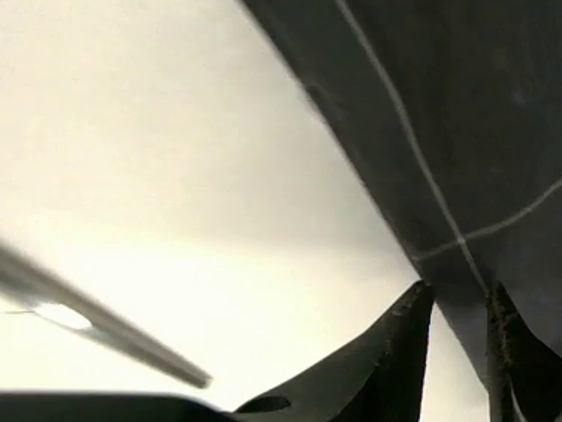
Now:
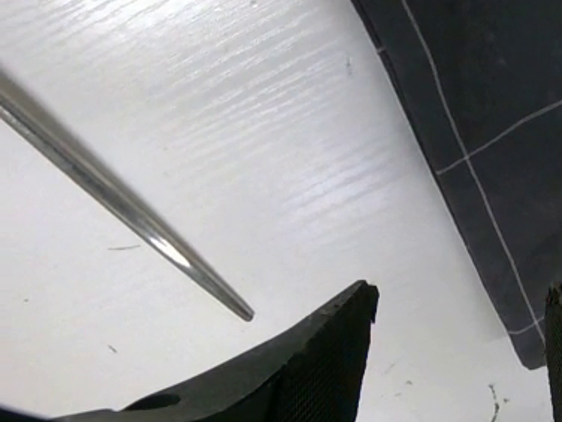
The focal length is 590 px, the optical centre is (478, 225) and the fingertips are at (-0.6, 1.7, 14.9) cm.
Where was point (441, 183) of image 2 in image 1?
[424, 271]
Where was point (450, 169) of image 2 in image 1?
[437, 254]
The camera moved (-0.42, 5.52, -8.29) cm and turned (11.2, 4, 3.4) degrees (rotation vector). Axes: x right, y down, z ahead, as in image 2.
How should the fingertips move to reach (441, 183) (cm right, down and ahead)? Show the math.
Same point in image 1: (424, 271)
Lens distortion: small
With the camera's turn undone = (424, 271) rotated by (-11.2, -4, -3.4) degrees = (386, 396)
Shift in y = 396 - 183 = 213 px
Pixels from centre = 396 - 225 = 171 px
Depth = (focal length · move down - pixels from centre · move ahead) / shift = (590 · 5.52 - 171 · (-8.29)) / 213 = (3256.8 - (-1417.59)) / 213 = 4674.39 / 213 = 21.9 cm
Right of the camera = (x - centre x) · depth / focal length = (441 - 478) · 21.9 / 590 = -1.4 cm
Down from the camera = (y - centre y) · depth / focal length = (183 - 225) · 21.9 / 590 = -1.6 cm
Offset = (right, down, depth) - fingertips = (-1.4, -1.6, 21.9) - (-0.6, 1.7, 14.9) = (-0.8, -3.3, 7.0) cm
Would closing now pinch that exact spot? no
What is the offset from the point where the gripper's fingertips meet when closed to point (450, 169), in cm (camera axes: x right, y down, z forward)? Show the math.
Same point in image 1: (437, 254)
Lens distortion: small
With the camera's turn undone = (437, 254) rotated by (-11.2, -4, -3.4) degrees = (399, 377)
Shift in y = 377 - 169 = 208 px
Pixels from centre = 377 - 225 = 152 px
Depth = (focal length · move down - pixels from centre · move ahead) / shift = (590 · 5.52 - 152 · (-8.29)) / 208 = (3256.8 - (-1260.08)) / 208 = 4516.88 / 208 = 21.7 cm
Right of the camera = (x - centre x) · depth / focal length = (450 - 478) · 21.7 / 590 = -1.0 cm
Down from the camera = (y - centre y) · depth / focal length = (169 - 225) · 21.7 / 590 = -2.1 cm
Offset = (right, down, depth) - fingertips = (-1.0, -2.1, 21.7) - (-0.6, 1.7, 14.9) = (-0.4, -3.8, 6.8) cm
Would closing now pinch that exact spot? no
